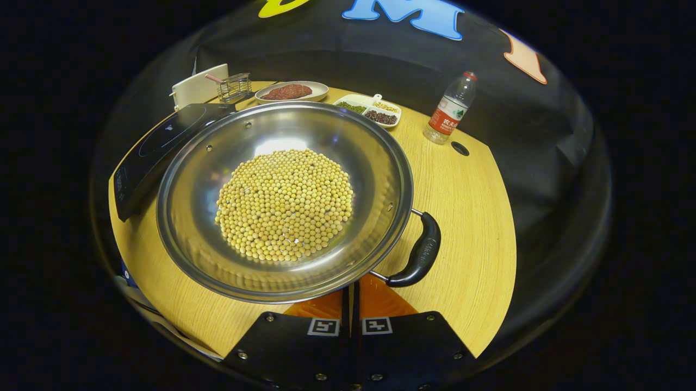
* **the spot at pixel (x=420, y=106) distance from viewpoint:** 42.0 centimetres
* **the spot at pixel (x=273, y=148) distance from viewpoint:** 21.8 centimetres
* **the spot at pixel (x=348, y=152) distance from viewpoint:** 21.0 centimetres
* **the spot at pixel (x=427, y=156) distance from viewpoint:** 30.4 centimetres
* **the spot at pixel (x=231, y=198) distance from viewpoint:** 17.3 centimetres
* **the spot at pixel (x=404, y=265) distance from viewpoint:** 17.6 centimetres
